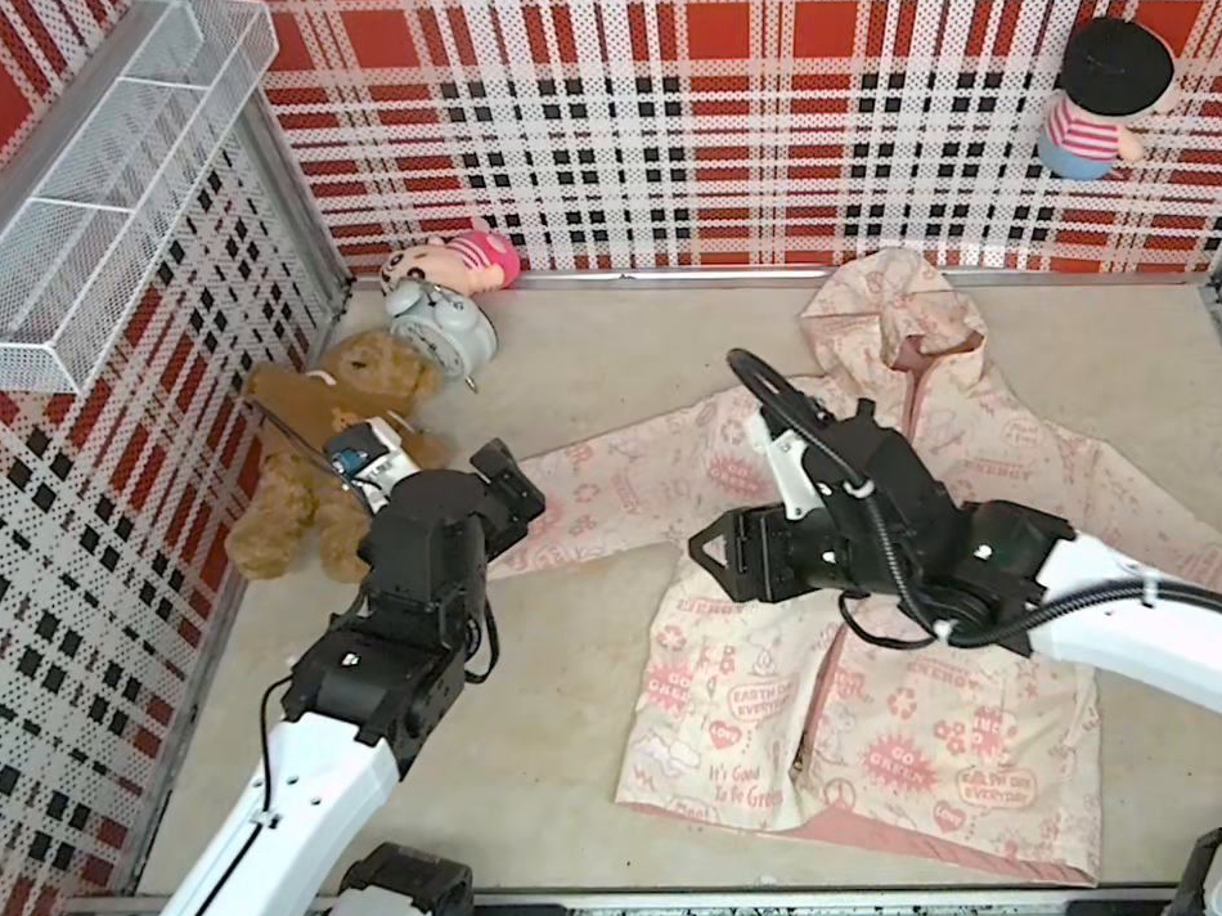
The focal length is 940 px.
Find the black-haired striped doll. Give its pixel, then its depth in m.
(1113, 70), 0.942 m
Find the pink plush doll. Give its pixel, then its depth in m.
(471, 263), 1.177 m
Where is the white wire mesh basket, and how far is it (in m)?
(28, 315), 0.693 m
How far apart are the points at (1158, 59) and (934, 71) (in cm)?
23.2
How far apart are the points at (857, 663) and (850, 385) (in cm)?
31.5
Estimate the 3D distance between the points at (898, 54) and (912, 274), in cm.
28.2
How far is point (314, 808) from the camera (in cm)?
48.7
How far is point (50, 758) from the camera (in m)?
0.767
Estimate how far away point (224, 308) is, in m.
1.040
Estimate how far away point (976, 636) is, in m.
0.540
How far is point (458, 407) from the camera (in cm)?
110.6
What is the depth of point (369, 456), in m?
0.662
